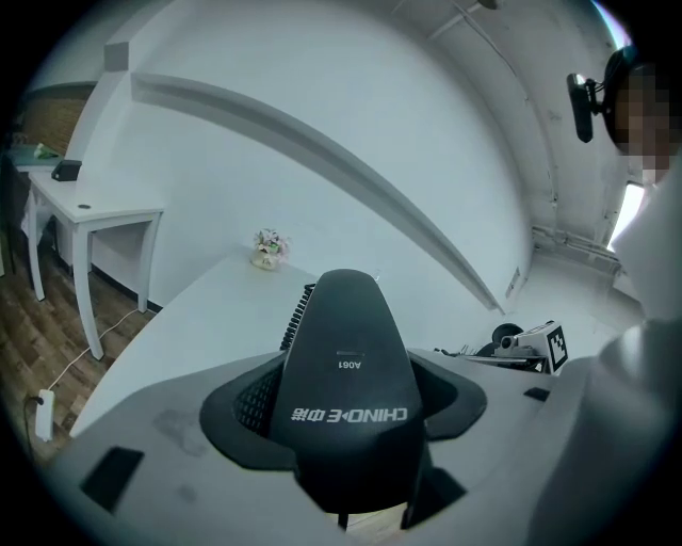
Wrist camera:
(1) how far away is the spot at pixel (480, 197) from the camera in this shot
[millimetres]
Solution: Its depth is about 1081 mm.
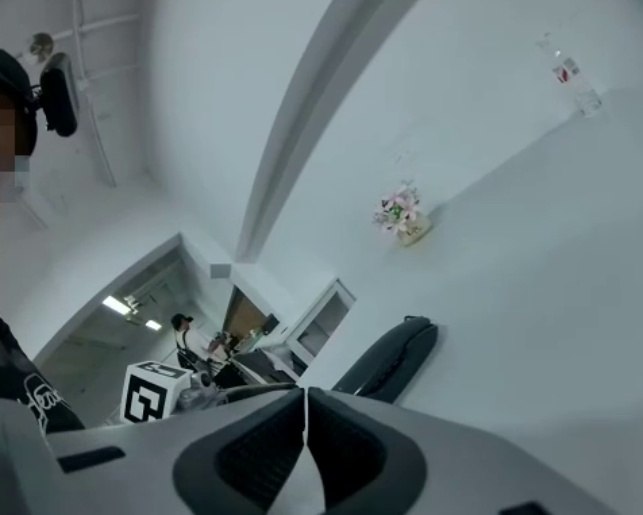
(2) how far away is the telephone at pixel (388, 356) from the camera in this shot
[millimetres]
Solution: Its depth is about 212 mm.
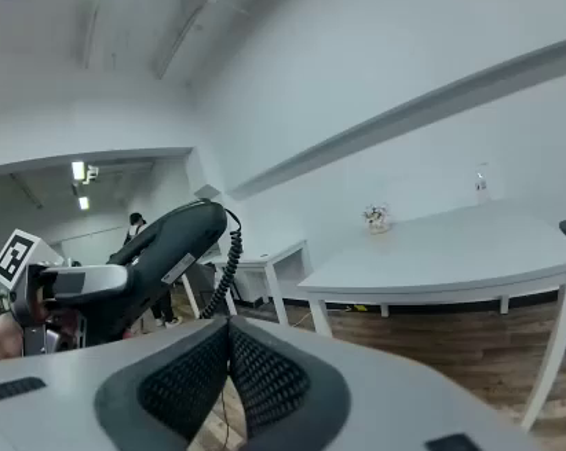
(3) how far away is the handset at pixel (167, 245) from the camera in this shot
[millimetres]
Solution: Its depth is about 179 mm.
